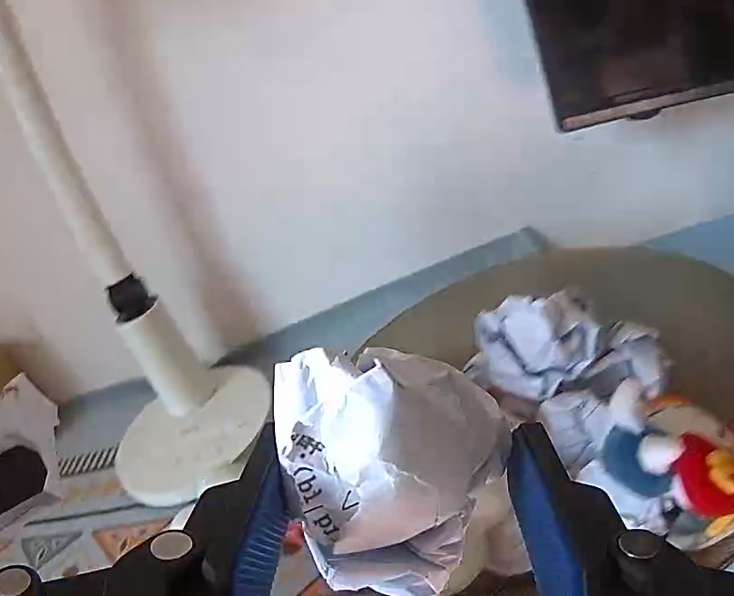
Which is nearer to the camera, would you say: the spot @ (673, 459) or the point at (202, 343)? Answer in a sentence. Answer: Of the spot @ (673, 459) and the point at (202, 343), the camera is closer to the spot @ (673, 459).
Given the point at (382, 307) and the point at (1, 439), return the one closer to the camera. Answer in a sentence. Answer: Of the point at (382, 307) and the point at (1, 439), the shallower in depth is the point at (1, 439).
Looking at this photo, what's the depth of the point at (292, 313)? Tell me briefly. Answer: The point at (292, 313) sits 0.528 m from the camera.
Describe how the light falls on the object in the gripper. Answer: A bright, overexposed spot on its left side
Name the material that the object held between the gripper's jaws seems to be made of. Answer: Crumpled printed paper
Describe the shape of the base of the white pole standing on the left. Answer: A flat, round disc
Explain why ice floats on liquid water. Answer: Ice is less dense than liquid water, so it floats.
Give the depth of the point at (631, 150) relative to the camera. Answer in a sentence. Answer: Relative to the camera, the point at (631, 150) sits at a depth of 0.443 m.
